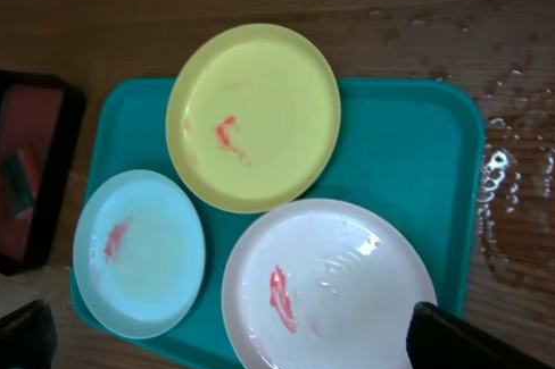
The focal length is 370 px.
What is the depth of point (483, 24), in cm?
31.3
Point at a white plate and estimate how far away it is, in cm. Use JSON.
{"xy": [347, 290], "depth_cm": 32.6}
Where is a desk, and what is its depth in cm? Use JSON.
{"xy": [512, 177], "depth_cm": 29.1}
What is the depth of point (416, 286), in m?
0.295
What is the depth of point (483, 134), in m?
0.289
